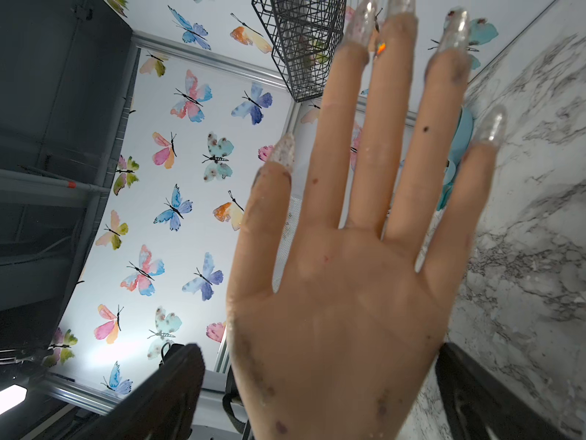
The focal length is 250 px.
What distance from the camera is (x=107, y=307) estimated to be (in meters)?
0.840

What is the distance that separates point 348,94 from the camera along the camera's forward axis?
9.5cm

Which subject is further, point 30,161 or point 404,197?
point 30,161

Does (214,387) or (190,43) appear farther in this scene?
(190,43)

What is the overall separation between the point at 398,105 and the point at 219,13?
0.694 metres

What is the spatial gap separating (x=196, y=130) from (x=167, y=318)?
1.876 feet

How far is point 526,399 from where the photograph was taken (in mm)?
193

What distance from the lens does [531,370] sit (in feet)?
0.639

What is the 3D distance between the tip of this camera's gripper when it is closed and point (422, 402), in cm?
36.2

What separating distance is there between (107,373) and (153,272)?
1.039ft

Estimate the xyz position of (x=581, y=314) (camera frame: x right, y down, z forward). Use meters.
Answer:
(0.217, 0.066, 0.167)

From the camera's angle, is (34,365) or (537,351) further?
(34,365)

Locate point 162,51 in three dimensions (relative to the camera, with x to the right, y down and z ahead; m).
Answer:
(-0.409, -0.500, 0.813)

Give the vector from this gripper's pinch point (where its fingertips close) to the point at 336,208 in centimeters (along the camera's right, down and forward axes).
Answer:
(0.9, -5.4, 0.2)

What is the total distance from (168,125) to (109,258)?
0.447 meters

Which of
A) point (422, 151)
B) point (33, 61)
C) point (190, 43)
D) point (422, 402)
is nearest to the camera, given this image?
point (422, 151)

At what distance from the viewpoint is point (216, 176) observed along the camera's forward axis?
2.695ft

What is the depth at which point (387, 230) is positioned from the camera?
0.321ft

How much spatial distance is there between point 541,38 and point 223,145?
2.472 ft

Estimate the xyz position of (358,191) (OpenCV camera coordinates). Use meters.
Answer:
(0.027, -0.011, 0.099)

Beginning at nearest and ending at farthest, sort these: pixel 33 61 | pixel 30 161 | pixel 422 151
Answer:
1. pixel 422 151
2. pixel 33 61
3. pixel 30 161

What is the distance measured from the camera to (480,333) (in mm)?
264

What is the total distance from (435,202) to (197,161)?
0.841 metres

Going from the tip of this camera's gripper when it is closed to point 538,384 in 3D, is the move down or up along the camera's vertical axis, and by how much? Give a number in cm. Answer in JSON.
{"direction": "down", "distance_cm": 7.6}

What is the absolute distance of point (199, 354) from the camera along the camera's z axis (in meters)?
0.102

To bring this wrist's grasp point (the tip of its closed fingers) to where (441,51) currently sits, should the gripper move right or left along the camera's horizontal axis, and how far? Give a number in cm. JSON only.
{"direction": "right", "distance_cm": 4.3}

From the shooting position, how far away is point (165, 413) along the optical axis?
0.083 metres
